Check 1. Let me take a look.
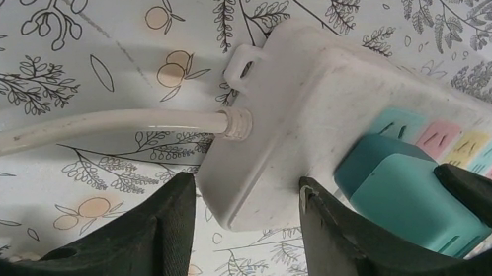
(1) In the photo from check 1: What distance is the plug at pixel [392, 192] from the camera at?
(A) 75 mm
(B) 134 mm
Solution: (B) 134 mm
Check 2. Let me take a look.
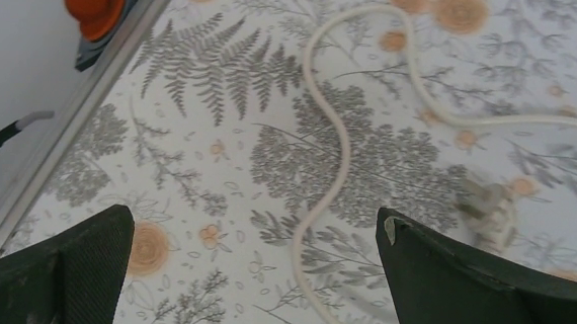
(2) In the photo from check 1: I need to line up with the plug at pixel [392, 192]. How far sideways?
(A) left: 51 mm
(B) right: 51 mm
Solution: (B) right: 51 mm
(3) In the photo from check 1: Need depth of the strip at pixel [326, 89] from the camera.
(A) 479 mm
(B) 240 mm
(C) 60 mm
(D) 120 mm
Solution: (D) 120 mm
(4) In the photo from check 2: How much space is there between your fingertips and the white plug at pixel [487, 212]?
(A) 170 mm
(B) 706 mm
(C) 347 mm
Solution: (A) 170 mm
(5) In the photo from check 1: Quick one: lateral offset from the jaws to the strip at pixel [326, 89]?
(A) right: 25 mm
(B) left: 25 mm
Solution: (A) right: 25 mm
